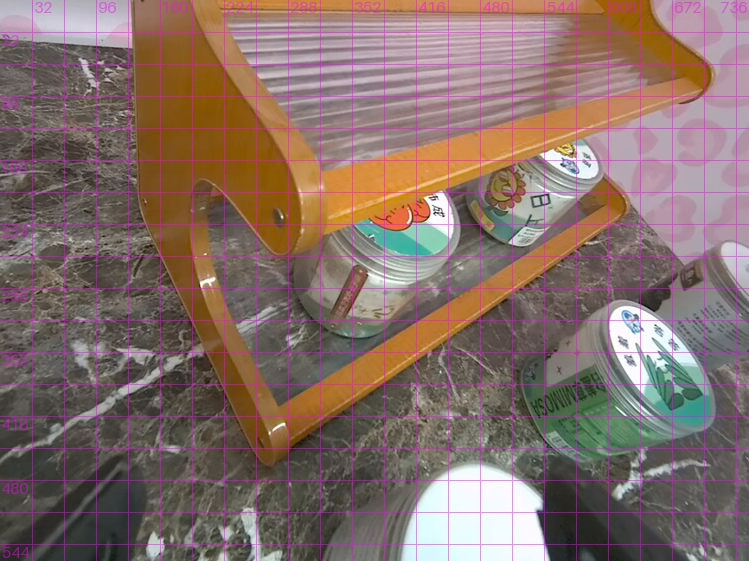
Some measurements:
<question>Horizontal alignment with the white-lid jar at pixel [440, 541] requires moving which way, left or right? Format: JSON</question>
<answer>{"value": "right"}</answer>
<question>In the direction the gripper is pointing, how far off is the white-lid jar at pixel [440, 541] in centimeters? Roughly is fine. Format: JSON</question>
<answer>{"value_cm": 3}</answer>
